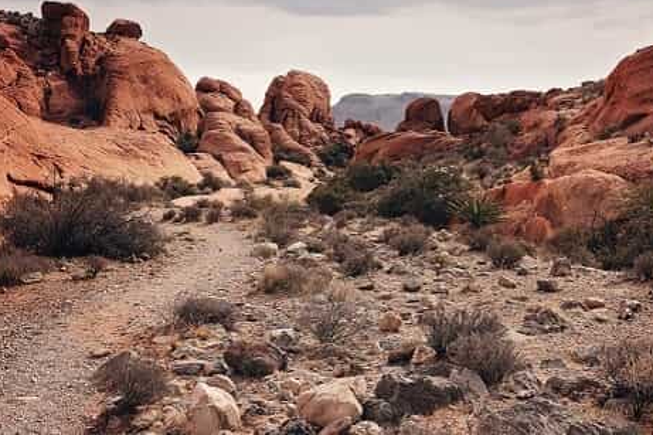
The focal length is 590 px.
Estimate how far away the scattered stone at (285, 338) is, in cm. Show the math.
Endpoints: (268, 337), (299, 337)
Actual size ≈ 37.8 cm
Size in the image = 299 - 268 = 31 px
Distance from the camera = focal length * actual size / size in the image = 590 * 37.8 / 31 = 719.4 cm
